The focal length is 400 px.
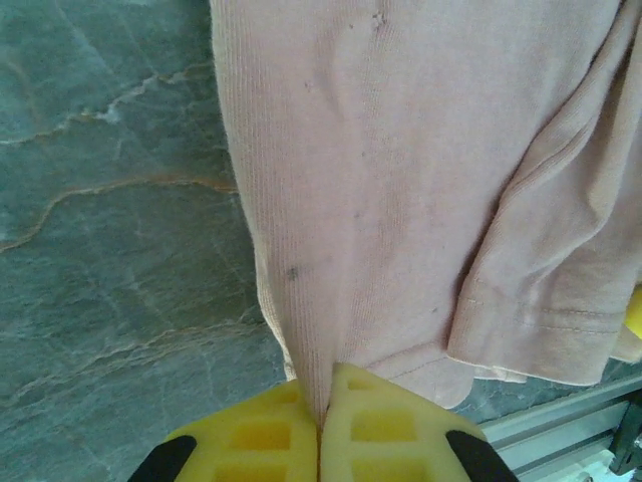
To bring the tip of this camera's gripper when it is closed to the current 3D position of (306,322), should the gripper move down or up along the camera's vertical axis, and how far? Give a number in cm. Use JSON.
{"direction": "up", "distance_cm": 1.7}

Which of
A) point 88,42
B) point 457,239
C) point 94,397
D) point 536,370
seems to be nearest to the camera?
point 88,42

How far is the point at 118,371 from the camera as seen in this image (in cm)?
9.9

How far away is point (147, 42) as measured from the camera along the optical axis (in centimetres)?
7.8

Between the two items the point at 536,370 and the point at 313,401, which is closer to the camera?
the point at 313,401

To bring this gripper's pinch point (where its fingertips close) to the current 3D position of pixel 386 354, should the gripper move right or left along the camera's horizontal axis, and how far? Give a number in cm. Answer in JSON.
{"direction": "right", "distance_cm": 2.2}

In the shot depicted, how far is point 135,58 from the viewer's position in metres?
0.078

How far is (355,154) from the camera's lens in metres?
0.102

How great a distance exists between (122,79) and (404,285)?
0.093 meters

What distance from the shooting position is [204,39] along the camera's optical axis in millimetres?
83

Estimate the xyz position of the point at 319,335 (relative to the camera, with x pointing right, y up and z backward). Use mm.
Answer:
(1, -21, -86)

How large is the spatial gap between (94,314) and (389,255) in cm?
7.9

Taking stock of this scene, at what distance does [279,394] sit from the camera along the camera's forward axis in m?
0.079

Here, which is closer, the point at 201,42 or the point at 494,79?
the point at 201,42

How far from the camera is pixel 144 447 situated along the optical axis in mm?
111

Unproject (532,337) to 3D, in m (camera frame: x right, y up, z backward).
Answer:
(0.087, -0.038, -0.157)

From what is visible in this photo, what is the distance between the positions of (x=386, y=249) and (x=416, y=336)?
0.039 meters

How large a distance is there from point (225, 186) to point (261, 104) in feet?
0.072

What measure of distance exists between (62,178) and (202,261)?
0.035 meters

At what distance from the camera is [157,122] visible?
3.31 inches

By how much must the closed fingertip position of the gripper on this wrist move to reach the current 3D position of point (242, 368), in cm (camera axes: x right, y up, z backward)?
(-2.3, -0.2, -2.2)

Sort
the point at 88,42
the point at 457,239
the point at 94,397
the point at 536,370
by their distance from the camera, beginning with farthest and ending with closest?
1. the point at 536,370
2. the point at 457,239
3. the point at 94,397
4. the point at 88,42

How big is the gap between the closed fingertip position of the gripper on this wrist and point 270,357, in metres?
0.030

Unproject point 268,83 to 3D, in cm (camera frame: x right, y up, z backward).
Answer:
(-1.0, 3.4, -8.4)

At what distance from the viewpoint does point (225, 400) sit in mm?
117

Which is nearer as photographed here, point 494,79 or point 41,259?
point 41,259

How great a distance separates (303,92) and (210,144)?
0.080 ft
